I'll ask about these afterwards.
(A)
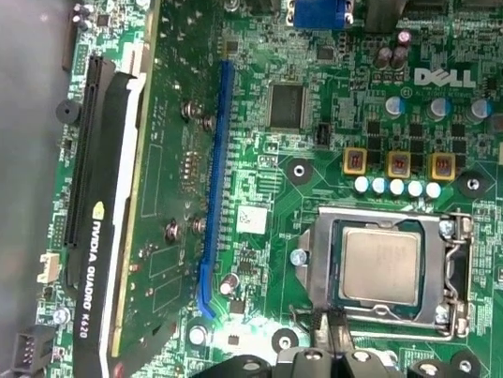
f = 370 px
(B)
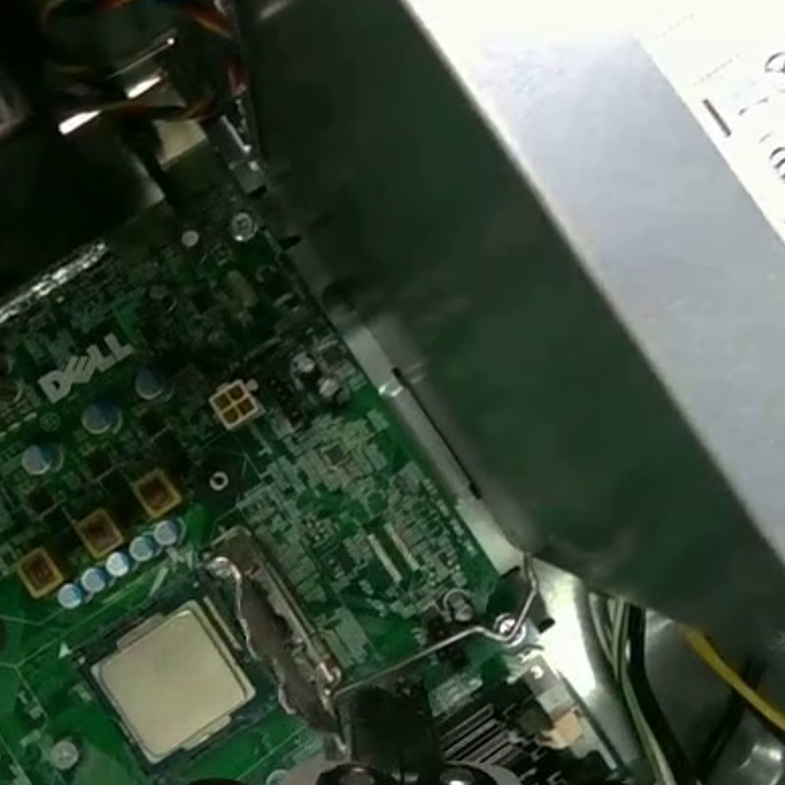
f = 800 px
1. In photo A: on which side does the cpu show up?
right
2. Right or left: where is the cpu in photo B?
left
